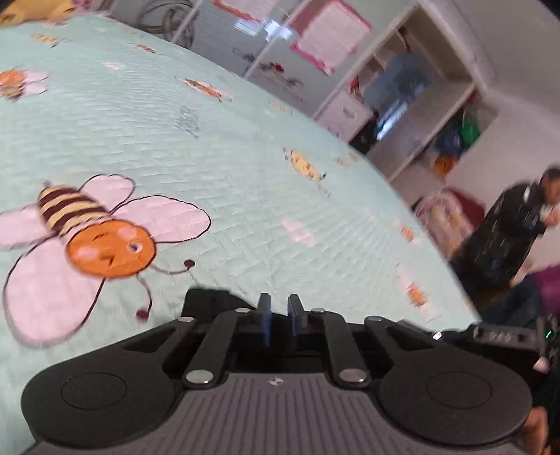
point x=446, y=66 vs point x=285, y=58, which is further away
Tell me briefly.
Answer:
point x=446, y=66
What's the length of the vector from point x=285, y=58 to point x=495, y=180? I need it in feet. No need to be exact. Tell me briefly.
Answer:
Just about 7 ft.
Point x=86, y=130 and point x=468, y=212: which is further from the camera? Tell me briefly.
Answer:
Point x=468, y=212, by depth.
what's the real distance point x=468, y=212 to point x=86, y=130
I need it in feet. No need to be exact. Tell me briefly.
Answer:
Roughly 6 ft in a straight line.
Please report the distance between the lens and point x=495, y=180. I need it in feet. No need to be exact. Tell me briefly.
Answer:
Maybe 6 ft.
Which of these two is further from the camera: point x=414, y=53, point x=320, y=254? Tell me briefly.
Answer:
Point x=414, y=53 sits farther back.
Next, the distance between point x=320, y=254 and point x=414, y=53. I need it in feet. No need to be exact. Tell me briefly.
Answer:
I'd say 10 ft.
